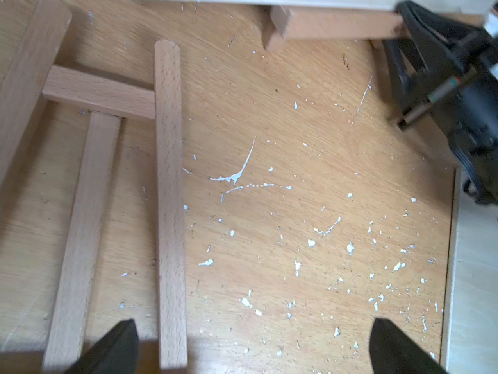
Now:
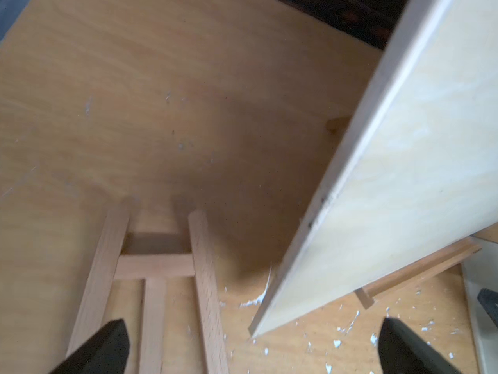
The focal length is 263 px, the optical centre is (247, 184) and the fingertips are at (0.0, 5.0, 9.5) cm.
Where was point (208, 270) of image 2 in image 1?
[173, 117]
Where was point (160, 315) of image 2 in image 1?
[106, 160]
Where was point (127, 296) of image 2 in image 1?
[66, 132]
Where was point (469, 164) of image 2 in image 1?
out of view
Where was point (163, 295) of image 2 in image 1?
[113, 138]
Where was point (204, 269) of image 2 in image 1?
[169, 115]
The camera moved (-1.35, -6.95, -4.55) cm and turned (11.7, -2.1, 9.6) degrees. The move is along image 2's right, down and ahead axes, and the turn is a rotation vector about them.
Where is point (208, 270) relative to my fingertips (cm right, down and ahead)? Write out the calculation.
Match in image 1: (173, 117)
Lens distortion: small, but non-square pixels can throw off triangulation
Depth by eye ≈ 23.9 cm
Right of the camera ≈ -3.6 cm
Down from the camera ≈ 7.3 cm
Offset = (right, down, depth) - fingertips = (-3.6, 7.3, 23.9) - (0.0, 5.0, 9.5) = (-3.6, 2.3, 14.4) cm
Between the fingers? no
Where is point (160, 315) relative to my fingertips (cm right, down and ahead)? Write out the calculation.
Match in image 1: (106, 160)
Lens distortion: small, but non-square pixels can throw off triangulation
Depth by eye ≈ 22.8 cm
Right of the camera ≈ -7.6 cm
Down from the camera ≈ 10.6 cm
Offset = (right, down, depth) - fingertips = (-7.6, 10.6, 22.8) - (0.0, 5.0, 9.5) = (-7.6, 5.6, 13.3) cm
Between the fingers? no
